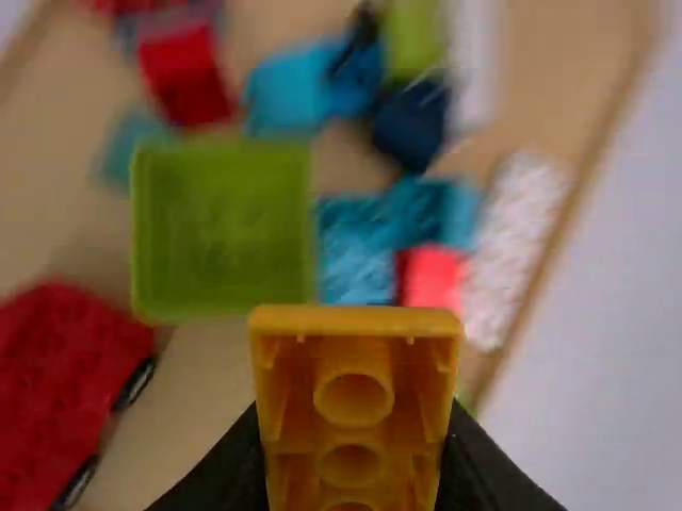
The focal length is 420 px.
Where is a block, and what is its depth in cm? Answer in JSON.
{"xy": [358, 455], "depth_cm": 8.0}
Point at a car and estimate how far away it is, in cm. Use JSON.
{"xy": [77, 359], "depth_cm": 16.9}
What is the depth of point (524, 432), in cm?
22.4
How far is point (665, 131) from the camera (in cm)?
25.2
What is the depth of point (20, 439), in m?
0.166
